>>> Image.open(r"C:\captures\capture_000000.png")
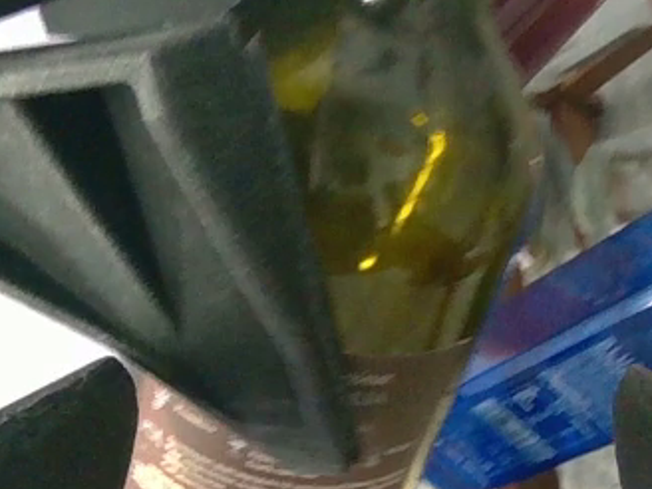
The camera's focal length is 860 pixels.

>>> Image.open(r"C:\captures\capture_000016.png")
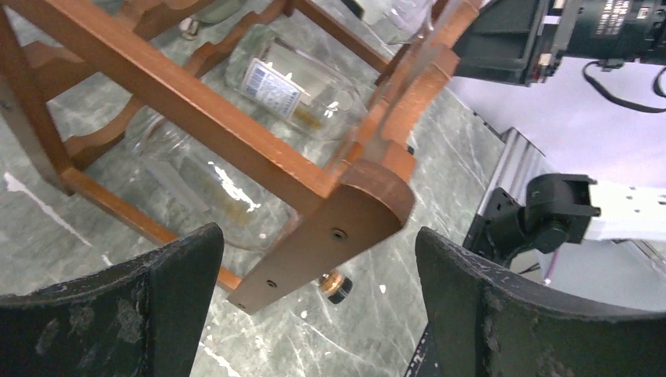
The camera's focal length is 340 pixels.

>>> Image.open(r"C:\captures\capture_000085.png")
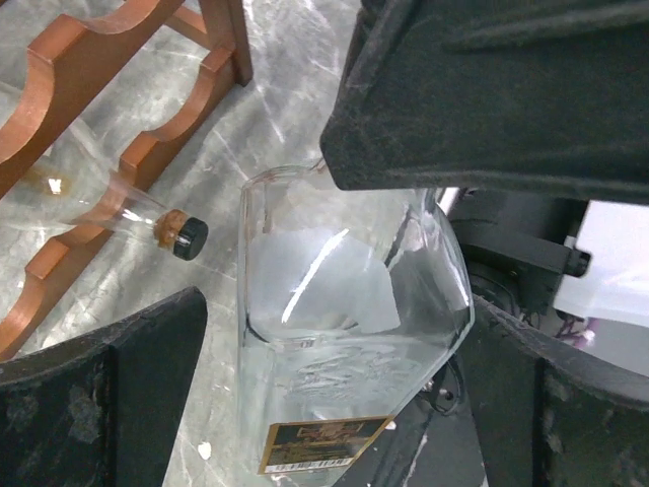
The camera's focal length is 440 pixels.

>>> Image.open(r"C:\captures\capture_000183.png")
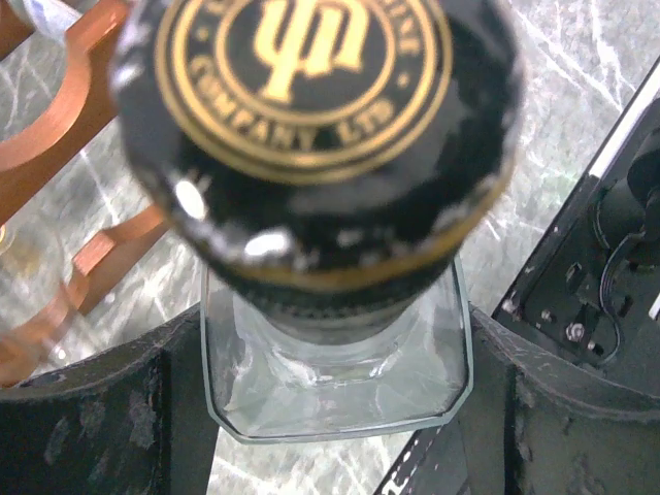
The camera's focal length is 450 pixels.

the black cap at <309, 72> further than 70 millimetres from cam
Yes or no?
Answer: No.
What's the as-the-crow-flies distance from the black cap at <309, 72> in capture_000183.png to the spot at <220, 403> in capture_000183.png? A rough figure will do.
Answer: Approximately 92 millimetres.
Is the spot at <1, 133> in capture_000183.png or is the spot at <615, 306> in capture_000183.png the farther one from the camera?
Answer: The spot at <1, 133> in capture_000183.png.
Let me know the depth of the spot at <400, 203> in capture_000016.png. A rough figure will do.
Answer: Approximately 124 millimetres.
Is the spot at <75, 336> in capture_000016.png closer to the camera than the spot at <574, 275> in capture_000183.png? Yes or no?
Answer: Yes.
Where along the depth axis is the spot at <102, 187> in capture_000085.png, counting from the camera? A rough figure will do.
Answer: Approximately 292 millimetres.
